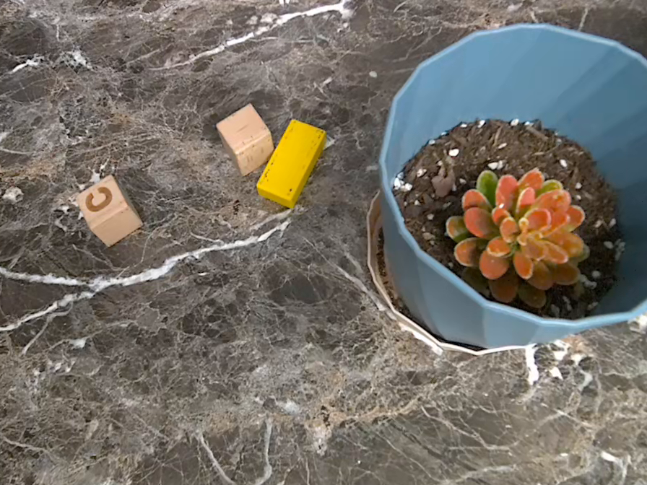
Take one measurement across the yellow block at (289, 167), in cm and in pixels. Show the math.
Actual span ≈ 6.2 cm
Edges: (272, 201), (312, 125)
Span in pixels = √((312 − 272)² + (201 − 125)²) = 86 px
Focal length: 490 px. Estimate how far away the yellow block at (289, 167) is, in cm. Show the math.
Distance = focal length × actual span ÷ span in pixels = 490 × 6.2 ÷ 86 = 35.3 cm
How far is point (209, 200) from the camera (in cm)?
36.2
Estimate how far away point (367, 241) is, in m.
0.336
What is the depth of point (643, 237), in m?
0.233
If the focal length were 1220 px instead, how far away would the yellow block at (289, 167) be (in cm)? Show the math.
Distance = focal length × actual span ÷ span in pixels = 1220 × 6.2 ÷ 86 = 88.0 cm
